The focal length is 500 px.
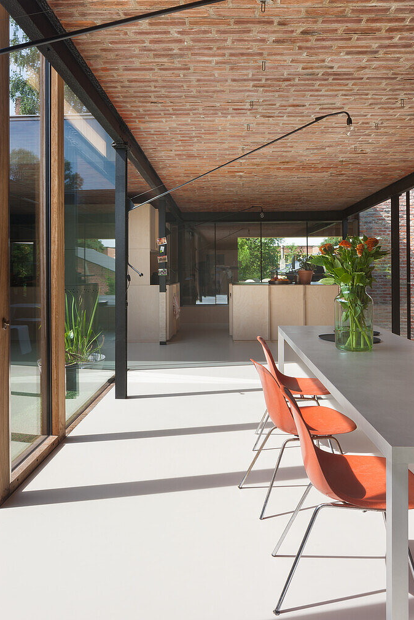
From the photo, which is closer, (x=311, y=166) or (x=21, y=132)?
(x=21, y=132)

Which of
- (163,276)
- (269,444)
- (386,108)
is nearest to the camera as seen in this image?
(269,444)

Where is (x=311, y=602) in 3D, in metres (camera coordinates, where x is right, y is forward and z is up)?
(0.40, 1.91, -1.12)

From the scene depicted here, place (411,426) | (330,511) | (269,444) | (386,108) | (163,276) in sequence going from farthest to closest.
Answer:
(163,276) > (386,108) > (269,444) > (330,511) > (411,426)

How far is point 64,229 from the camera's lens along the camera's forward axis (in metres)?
3.92

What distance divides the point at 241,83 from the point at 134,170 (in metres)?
3.57

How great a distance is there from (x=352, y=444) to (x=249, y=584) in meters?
1.92

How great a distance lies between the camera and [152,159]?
22.5 feet

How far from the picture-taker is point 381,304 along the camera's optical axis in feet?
30.2

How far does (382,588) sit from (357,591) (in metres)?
0.11

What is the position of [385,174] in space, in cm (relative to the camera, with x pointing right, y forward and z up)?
(283, 785, 215)

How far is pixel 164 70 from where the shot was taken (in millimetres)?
3919

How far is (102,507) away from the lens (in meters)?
2.74

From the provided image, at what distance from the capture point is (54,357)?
12.2ft

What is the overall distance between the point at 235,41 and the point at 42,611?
11.4 ft

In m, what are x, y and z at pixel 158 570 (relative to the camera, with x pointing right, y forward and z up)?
(-0.20, 2.12, -1.10)

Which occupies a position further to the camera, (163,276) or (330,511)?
(163,276)

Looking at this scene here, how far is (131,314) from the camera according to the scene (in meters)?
9.63

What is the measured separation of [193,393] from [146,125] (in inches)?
115

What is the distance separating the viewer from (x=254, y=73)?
4.03 metres

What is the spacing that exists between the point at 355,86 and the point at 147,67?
1841 mm

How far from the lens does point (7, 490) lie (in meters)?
2.86

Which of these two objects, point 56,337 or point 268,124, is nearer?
point 56,337
